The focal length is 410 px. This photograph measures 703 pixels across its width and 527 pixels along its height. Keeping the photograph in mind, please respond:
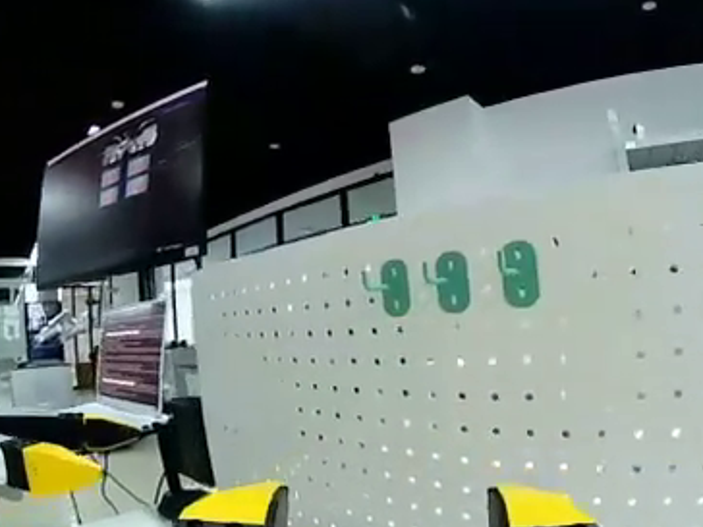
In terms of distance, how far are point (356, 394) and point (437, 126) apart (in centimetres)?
293.7

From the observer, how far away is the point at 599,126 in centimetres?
228.0

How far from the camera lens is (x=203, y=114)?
0.713 meters

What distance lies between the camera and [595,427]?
0.214m

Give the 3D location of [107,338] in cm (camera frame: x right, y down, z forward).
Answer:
(-62.3, 17.6, 89.2)

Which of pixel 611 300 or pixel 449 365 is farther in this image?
pixel 449 365

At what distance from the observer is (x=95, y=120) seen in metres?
2.606

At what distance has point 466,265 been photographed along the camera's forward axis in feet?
0.930

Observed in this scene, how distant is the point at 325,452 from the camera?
0.367m

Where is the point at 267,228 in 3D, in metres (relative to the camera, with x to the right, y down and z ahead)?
(-1.016, -0.427, 4.877)

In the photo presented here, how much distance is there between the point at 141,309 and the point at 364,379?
68.8 cm

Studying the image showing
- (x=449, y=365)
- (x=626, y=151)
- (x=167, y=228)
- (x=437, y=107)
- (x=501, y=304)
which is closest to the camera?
(x=501, y=304)

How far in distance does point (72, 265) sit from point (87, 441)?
0.731 metres

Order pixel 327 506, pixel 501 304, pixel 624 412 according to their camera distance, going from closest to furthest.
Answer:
pixel 624 412 < pixel 501 304 < pixel 327 506

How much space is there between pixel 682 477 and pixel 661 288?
126 millimetres

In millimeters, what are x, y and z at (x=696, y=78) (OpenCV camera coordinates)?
(2253, -1331, 1794)

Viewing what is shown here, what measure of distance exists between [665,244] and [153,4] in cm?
254.9

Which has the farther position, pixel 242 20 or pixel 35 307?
pixel 35 307

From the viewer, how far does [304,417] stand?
0.387 meters

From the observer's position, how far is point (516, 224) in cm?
26.0

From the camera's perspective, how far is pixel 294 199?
4.581 meters

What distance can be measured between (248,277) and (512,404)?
312 mm

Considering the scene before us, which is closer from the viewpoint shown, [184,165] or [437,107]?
[184,165]
